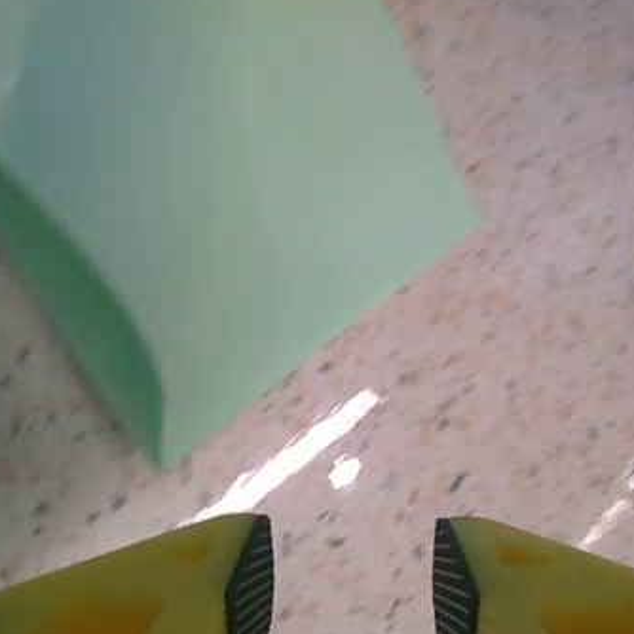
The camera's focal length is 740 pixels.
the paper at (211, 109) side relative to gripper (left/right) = left
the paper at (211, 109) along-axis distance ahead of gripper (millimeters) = 71
